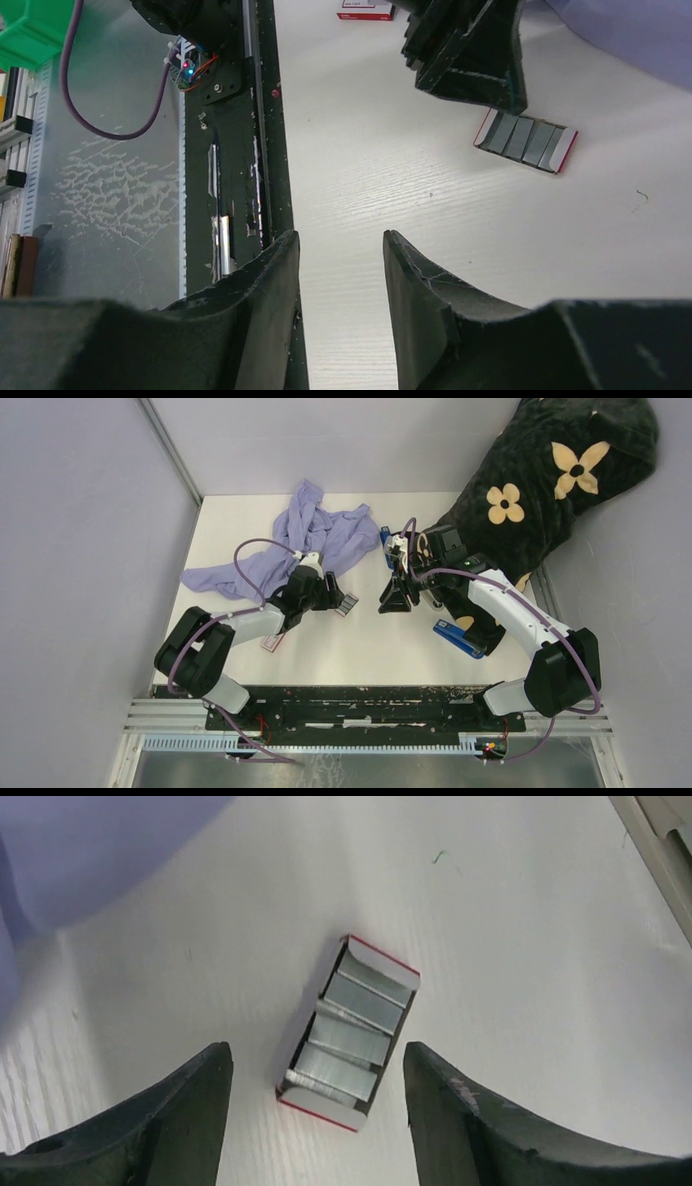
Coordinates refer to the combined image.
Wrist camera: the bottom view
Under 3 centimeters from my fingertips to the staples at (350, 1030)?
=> No.
